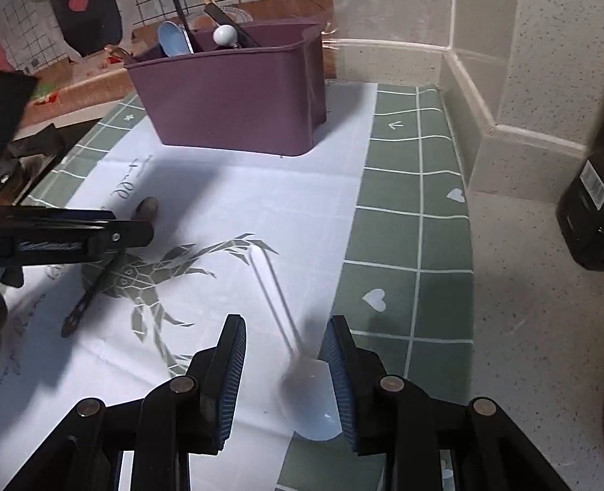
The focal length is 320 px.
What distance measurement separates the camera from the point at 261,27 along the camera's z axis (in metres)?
0.250

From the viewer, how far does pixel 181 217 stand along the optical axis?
24.4 centimetres

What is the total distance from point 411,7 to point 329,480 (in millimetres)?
445

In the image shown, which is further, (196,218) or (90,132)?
(90,132)

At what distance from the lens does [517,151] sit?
0.197m

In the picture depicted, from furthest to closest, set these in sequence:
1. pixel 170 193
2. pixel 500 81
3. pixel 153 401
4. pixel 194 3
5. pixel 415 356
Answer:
pixel 194 3, pixel 170 193, pixel 500 81, pixel 415 356, pixel 153 401

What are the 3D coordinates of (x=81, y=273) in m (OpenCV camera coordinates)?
(-0.185, 0.024, 0.219)

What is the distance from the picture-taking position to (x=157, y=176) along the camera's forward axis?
11.13 inches

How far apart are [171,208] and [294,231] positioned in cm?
11.3

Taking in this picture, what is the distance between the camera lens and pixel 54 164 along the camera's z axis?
33.5 centimetres

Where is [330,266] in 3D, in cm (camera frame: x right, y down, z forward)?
(1.8, 1.3, 20.2)

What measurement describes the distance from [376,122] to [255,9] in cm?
22.4

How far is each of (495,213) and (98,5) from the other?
602 mm

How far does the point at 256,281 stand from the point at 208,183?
0.115 m

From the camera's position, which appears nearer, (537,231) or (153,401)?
(153,401)

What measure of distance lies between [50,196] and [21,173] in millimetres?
126

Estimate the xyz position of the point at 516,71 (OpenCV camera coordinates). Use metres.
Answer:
(0.153, -0.120, 0.160)

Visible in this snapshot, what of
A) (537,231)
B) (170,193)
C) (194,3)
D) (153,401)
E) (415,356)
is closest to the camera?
(153,401)

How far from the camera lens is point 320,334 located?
6.87 inches

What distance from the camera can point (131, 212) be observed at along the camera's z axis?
258 mm

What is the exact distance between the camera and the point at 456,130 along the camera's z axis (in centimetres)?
27.2

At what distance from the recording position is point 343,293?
0.189m

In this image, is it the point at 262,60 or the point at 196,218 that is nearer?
the point at 262,60
